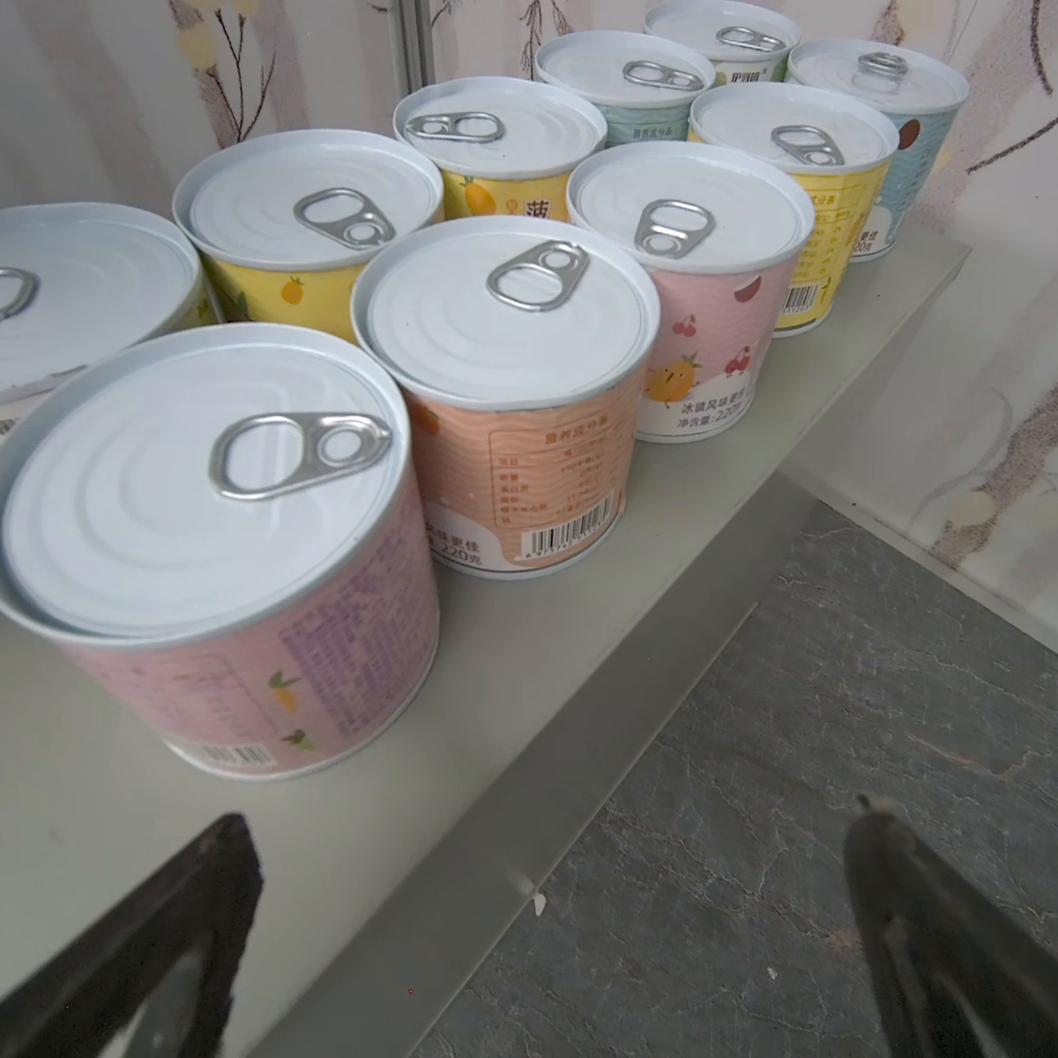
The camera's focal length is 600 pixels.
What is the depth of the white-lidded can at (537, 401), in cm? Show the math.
Real size ≈ 9.4 cm
Opposite edges: (474, 219), (589, 549)
Size in pixels = √((589 - 474)² + (549 - 219)²) = 349 px
Depth = focal length · real size / size in pixels = 600 · 9.4 / 349 = 16.2 cm
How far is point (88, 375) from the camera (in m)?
0.123
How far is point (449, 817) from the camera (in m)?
0.134
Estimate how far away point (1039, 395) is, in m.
0.521
